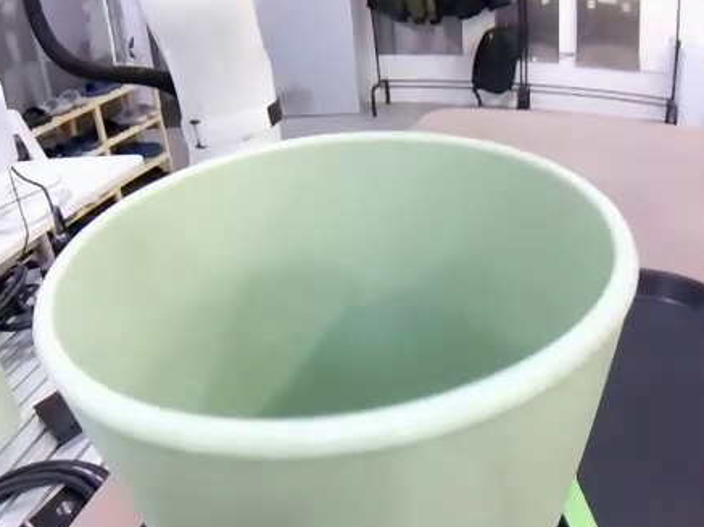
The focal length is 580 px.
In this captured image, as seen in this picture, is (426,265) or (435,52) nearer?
(426,265)

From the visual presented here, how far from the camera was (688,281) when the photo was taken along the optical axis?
31.7 cm

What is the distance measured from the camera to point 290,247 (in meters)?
0.125

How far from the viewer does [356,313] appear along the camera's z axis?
5.21 inches

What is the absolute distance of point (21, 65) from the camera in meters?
2.859

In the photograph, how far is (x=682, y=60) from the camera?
2996 millimetres

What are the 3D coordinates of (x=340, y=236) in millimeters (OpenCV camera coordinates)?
(-2, -6, 126)

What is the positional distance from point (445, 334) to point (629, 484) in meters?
0.150

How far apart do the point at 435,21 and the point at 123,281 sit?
374.2 centimetres

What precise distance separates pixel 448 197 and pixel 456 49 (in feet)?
12.715

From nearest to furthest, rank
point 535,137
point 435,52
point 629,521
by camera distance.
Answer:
1. point 629,521
2. point 535,137
3. point 435,52

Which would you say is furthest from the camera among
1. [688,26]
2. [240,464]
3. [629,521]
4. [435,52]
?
[435,52]

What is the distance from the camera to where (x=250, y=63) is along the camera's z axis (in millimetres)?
587

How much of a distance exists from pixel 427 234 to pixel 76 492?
41.1 centimetres

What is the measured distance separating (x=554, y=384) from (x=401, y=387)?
80 millimetres

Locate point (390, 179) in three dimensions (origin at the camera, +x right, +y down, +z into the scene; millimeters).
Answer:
(8, -18, 121)

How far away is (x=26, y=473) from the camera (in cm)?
42.2

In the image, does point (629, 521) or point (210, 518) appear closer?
point (210, 518)

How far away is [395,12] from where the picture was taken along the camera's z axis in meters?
3.444

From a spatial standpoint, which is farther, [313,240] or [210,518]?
[313,240]

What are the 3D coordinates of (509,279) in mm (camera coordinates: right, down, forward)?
(31, 3, 113)

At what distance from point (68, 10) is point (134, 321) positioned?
3884mm

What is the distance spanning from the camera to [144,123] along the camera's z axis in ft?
10.211
